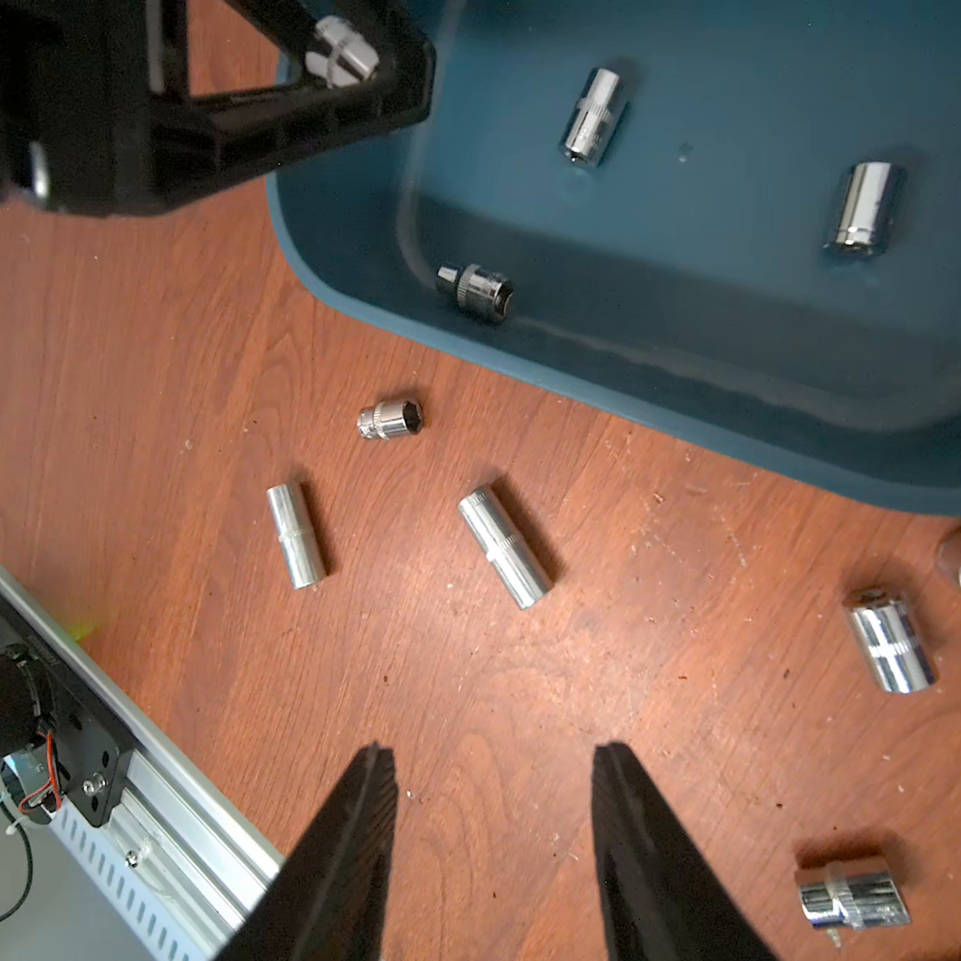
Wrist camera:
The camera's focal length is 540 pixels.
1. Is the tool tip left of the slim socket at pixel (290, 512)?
No
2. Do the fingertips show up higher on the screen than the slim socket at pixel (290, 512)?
No.
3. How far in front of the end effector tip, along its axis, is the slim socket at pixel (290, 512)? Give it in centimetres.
About 16.0 cm along the axis.
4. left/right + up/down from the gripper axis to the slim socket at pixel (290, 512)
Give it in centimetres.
Go 10.3 cm left and 4.2 cm down.
